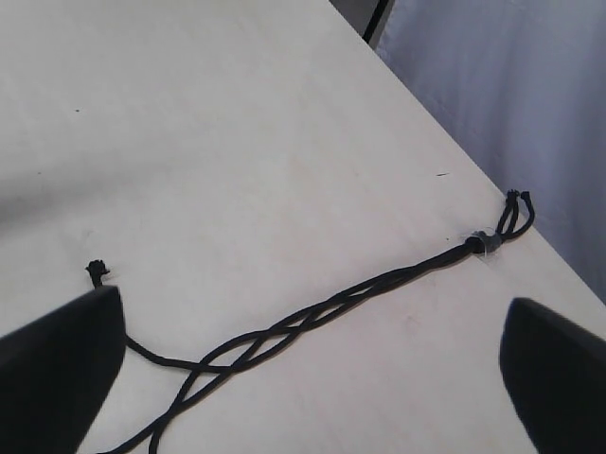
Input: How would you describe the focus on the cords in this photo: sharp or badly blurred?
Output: Fairly sharp
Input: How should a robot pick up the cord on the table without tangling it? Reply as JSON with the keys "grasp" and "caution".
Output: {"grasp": "pinch one strand near its end", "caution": "lift slowly so the strands do not snag or tighten"}
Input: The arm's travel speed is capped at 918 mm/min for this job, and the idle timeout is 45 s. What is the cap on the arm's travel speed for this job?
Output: The arm's travel speed is capped at 918 mm/min.
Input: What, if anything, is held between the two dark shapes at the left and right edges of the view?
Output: Nothing
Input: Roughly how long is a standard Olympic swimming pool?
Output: A standard Olympic swimming pool is 50 metres long.
Input: Compute the depth of the braided stretch at pixel (x=285, y=331) in camera coordinates. Use a full sentence.
Output: The range from the camera to the braided stretch at pixel (x=285, y=331) is 0.475 metres.
